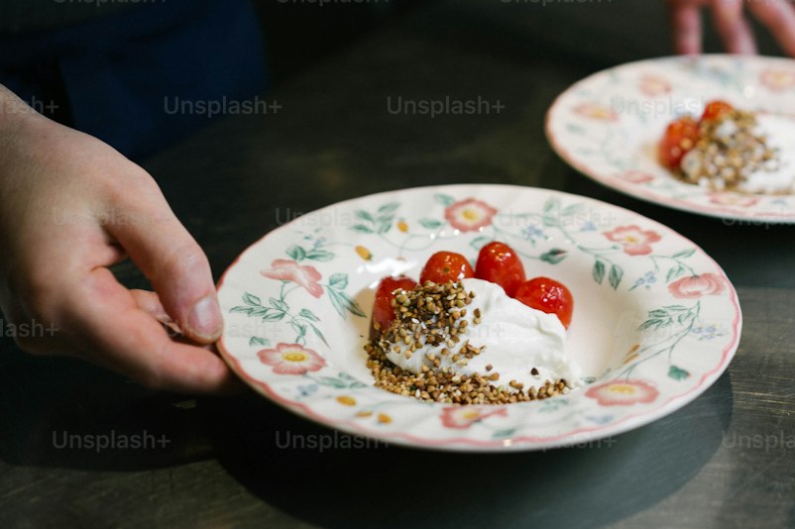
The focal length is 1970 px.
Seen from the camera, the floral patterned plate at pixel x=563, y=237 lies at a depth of 99 cm.
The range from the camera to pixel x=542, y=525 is 84 cm.
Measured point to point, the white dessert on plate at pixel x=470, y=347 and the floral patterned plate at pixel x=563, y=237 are 11 cm apart.
